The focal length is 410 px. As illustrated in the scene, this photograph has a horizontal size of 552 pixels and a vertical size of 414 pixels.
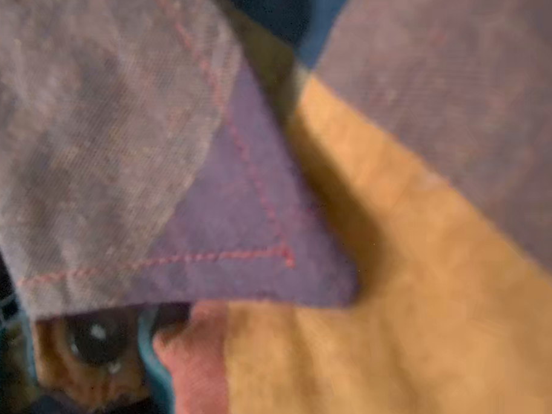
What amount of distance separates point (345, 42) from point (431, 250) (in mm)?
27

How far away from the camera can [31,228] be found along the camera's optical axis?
5.8 cm

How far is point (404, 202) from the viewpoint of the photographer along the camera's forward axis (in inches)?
2.01

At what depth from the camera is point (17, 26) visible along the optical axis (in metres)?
0.060

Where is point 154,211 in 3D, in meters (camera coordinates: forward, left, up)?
(0.059, 0.018, -0.001)

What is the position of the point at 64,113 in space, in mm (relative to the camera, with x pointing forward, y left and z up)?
(59, 31, 13)

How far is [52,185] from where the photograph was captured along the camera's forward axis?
0.058m

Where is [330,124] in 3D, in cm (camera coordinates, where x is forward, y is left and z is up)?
(5.5, -0.7, 1.0)

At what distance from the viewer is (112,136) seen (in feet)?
0.195

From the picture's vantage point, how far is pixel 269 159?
0.054m

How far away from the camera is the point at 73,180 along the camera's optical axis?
0.193 ft

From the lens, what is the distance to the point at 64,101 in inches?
2.32

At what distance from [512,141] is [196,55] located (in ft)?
0.135

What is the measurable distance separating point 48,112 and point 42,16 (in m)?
0.014

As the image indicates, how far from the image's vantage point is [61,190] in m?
0.059
